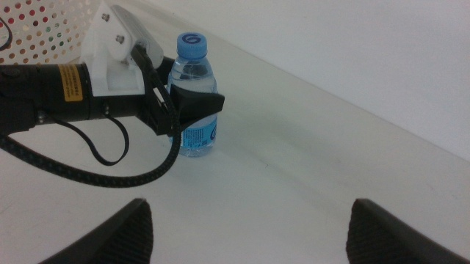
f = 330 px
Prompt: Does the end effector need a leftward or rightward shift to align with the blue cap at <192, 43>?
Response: left

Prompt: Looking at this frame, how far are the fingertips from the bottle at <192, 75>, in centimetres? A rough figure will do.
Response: 26 cm

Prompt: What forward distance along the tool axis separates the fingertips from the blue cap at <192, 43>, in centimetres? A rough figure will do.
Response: 25 cm

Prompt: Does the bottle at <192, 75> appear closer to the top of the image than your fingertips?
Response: yes

